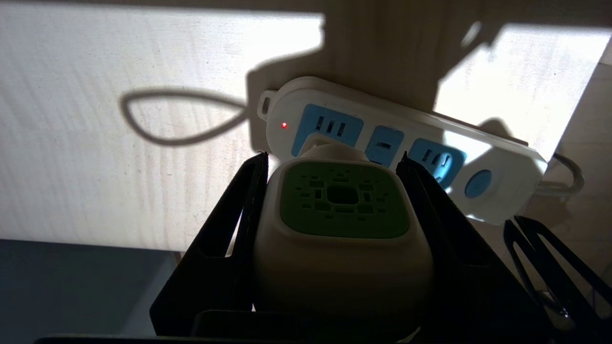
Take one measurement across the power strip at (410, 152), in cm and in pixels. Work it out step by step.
Physical span ≈ 18.5 cm
Edges: (258, 107), (534, 190)
Span in pixels = √((534 − 258)² + (190 − 107)²) = 288 px
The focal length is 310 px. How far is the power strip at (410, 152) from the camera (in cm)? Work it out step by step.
Distance = focal length × physical span ÷ span in pixels = 310 × 18.5 ÷ 288 = 19.9 cm
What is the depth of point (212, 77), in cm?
20.2
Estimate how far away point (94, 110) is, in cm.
21.6
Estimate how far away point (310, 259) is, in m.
0.08
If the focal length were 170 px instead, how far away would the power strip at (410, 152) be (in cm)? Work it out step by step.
Distance = focal length × physical span ÷ span in pixels = 170 × 18.5 ÷ 288 = 10.9 cm
